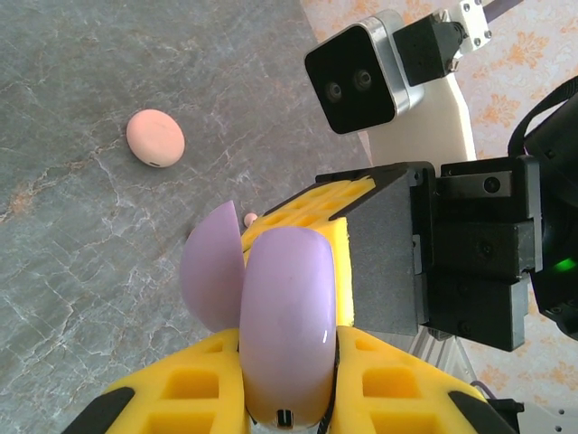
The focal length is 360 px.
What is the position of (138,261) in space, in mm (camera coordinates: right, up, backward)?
(-111, -33, -268)

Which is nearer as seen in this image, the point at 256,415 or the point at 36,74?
the point at 256,415

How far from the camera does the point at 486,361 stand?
71.1 centimetres

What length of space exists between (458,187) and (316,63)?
3.20 inches

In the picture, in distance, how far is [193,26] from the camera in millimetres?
402

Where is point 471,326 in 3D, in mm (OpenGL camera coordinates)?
(70, -40, -131)

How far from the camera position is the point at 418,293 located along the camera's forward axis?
13.5 centimetres

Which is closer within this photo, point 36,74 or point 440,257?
point 440,257

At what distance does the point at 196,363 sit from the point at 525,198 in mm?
119

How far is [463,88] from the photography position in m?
0.61

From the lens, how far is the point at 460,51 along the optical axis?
0.14 m

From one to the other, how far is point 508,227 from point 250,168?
309 millimetres

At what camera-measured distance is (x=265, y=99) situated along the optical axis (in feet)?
1.53

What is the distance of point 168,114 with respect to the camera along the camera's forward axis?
334 millimetres

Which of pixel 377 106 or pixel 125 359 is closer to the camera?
pixel 377 106

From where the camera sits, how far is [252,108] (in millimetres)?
439

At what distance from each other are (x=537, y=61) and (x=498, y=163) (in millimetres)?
569
